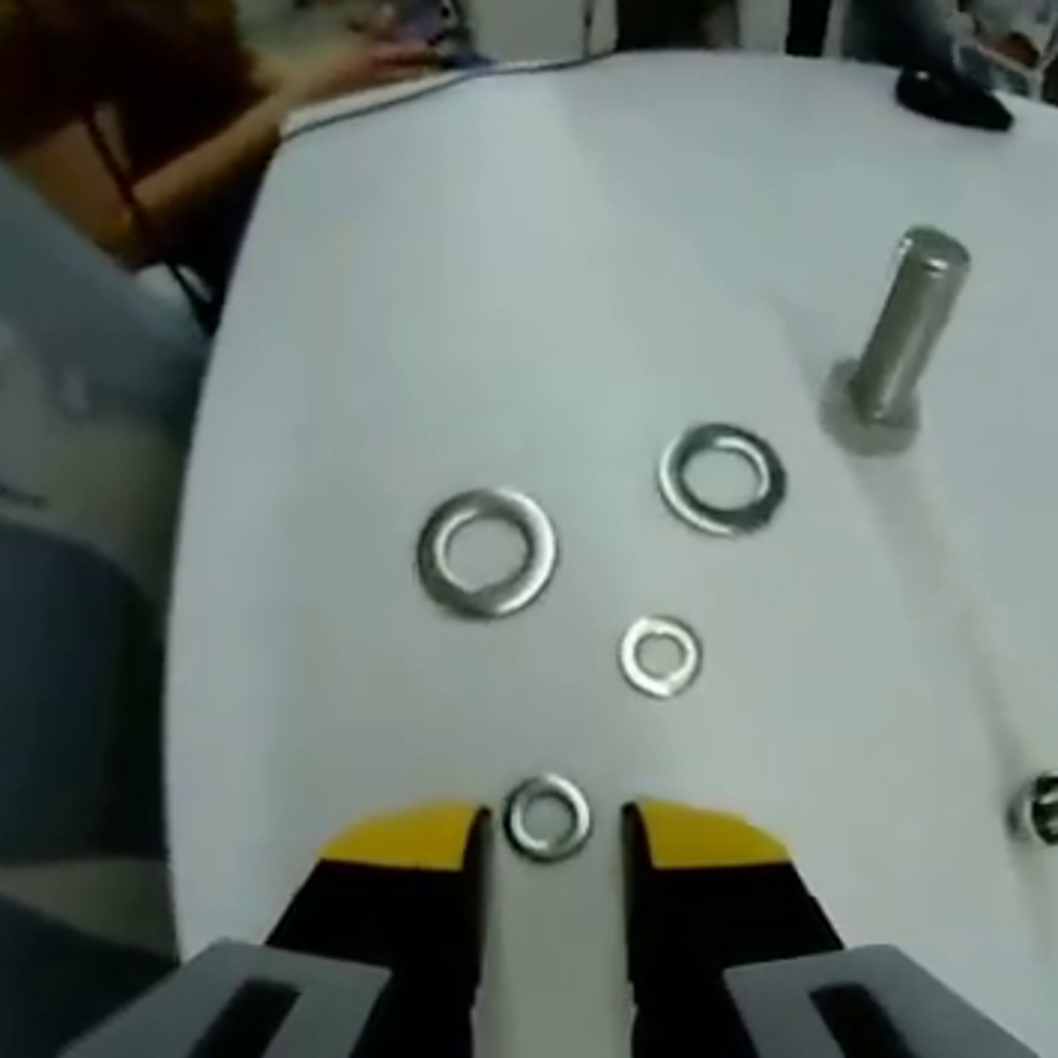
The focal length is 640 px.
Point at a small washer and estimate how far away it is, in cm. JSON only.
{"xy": [659, 653], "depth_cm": 14.5}
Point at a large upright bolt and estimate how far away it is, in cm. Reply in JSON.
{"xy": [895, 339], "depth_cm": 14.0}
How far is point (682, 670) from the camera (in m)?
0.142
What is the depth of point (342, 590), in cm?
16.2
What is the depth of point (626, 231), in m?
0.233
